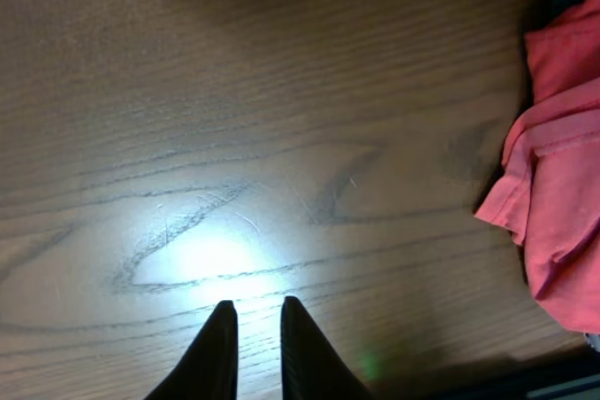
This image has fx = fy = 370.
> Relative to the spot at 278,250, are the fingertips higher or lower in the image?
Lower.
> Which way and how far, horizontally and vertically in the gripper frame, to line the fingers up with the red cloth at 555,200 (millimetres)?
Right 181 mm, then down 26 mm.
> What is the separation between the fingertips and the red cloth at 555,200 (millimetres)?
226 mm.
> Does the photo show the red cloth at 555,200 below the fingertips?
No.
